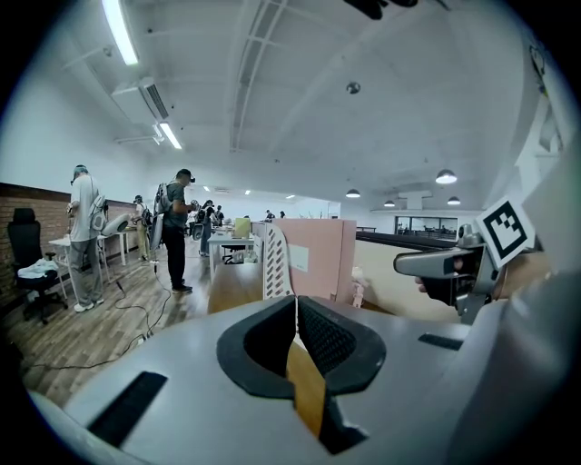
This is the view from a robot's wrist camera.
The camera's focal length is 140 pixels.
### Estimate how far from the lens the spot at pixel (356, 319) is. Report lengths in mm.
69 mm

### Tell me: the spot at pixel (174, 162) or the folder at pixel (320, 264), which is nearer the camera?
the folder at pixel (320, 264)

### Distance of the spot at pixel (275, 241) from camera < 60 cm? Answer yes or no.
yes

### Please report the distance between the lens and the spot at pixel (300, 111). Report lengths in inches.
97.9 in

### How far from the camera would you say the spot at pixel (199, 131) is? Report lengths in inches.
106.7 in

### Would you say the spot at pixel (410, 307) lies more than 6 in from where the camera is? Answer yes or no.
yes

